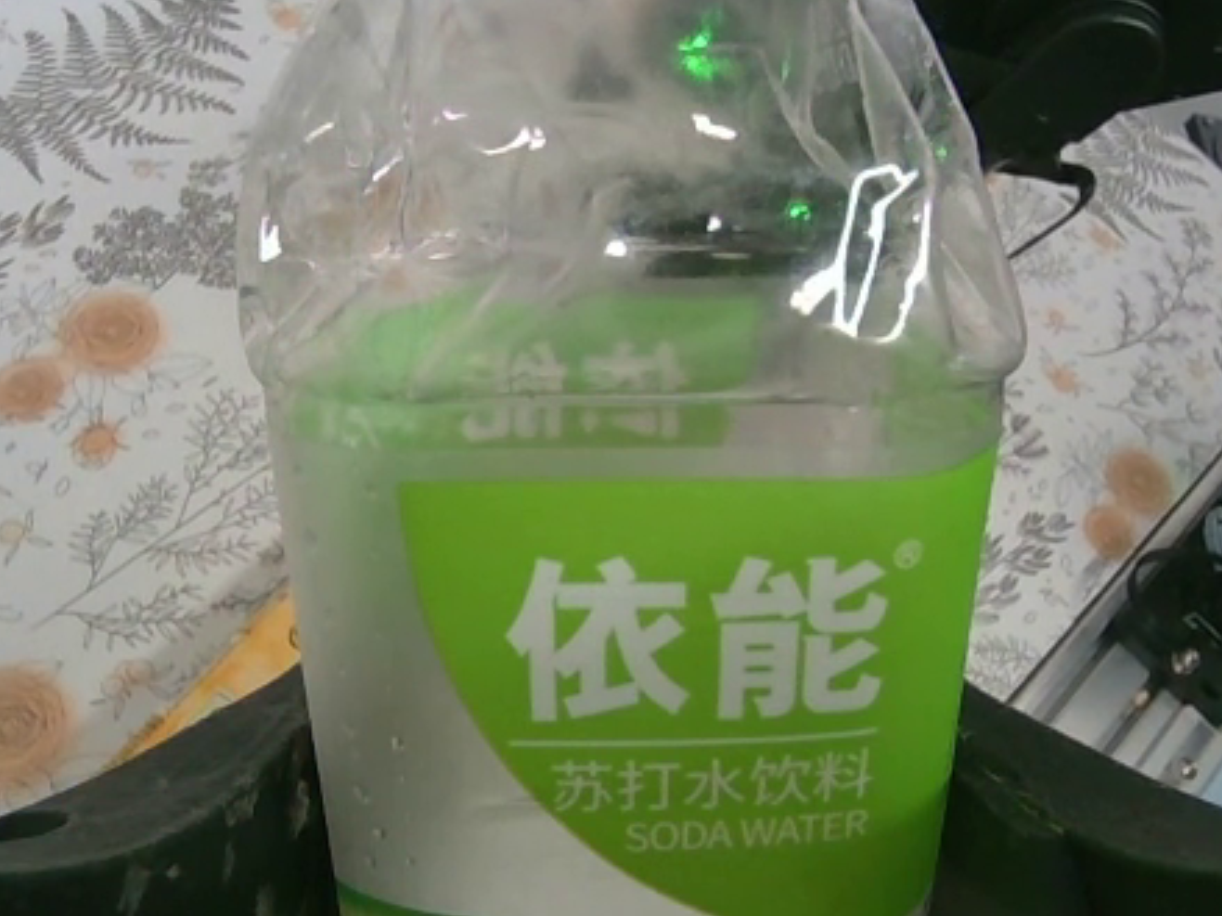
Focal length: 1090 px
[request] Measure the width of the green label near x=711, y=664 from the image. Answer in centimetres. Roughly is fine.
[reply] 4 centimetres.
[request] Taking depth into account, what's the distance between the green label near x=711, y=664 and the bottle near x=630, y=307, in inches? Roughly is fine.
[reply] 1 inch.
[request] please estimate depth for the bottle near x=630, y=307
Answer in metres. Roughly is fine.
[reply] 0.07 metres.
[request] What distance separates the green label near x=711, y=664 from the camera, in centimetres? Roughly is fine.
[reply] 7 centimetres.
